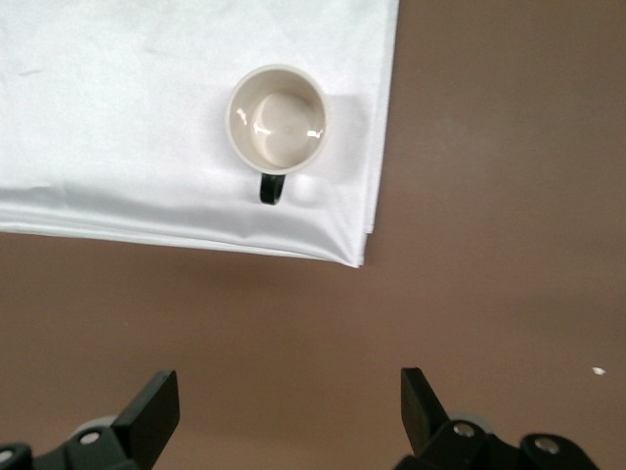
Which way and how far, horizontally and vertically, to line the fingers up with the shiny white cloth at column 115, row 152? Give it in centimeters.

21.4 centimetres to the left; 12.4 centimetres up

What distance along the pointing axis separates the jaws from the white mug? Give it in centimeters.

27.6 centimetres

How far is the small dark handle from where the fingertips are? Give it in centimeters.

23.4 centimetres

Does reaching the white mug mean moving the hand left or right?

Left

Depth of the shiny white cloth from the viewer? Give it in centimeters.

43.0 centimetres

